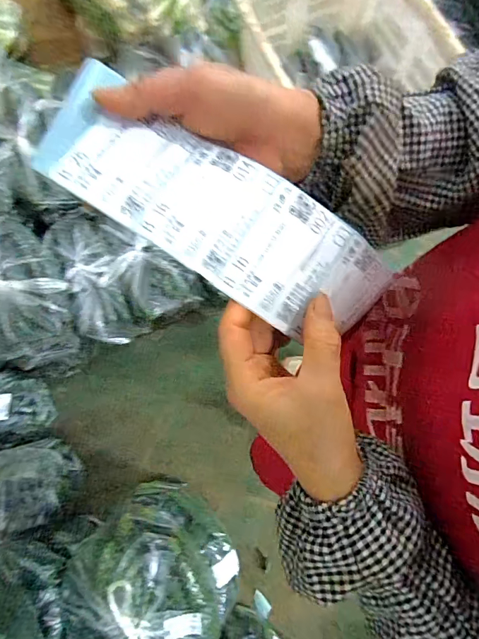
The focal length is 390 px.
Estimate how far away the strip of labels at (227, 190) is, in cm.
22.5
